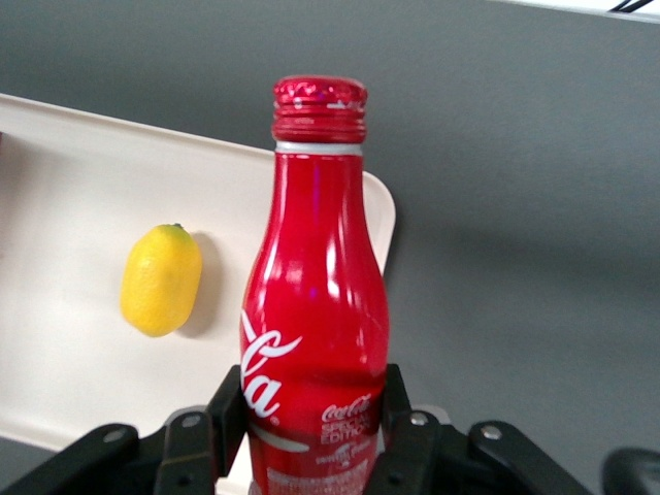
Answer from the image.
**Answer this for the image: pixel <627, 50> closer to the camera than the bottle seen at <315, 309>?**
No.

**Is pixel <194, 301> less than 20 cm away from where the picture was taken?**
No.

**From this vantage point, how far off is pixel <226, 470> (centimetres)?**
Roughly 11.8 cm.

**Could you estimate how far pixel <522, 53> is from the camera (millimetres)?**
Roughly 314 mm.

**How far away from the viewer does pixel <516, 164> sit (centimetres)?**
Roughly 31.2 cm.

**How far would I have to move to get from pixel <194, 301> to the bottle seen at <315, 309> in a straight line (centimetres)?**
Roughly 23.7 cm.

